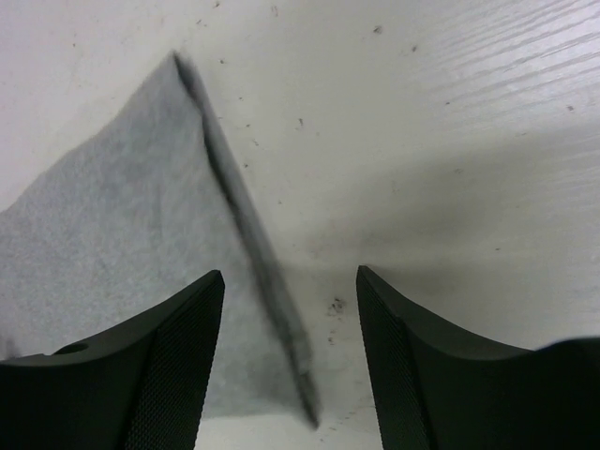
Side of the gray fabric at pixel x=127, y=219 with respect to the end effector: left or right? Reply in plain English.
In the photo, the gray fabric at pixel x=127, y=219 is found to the left of the gripper.
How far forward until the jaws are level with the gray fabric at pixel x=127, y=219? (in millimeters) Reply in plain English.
The forward offset of the gray fabric at pixel x=127, y=219 from the gripper's fingertips along the gripper's axis is 71 mm.
